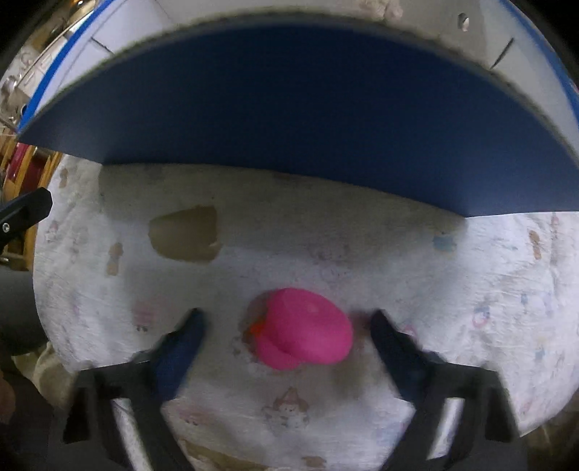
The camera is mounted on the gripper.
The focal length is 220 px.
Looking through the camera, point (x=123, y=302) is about one hundred thirty-two millimetres away.
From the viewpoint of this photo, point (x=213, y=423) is one hundred fourteen millimetres away.
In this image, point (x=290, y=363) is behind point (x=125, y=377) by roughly fifty millimetres.
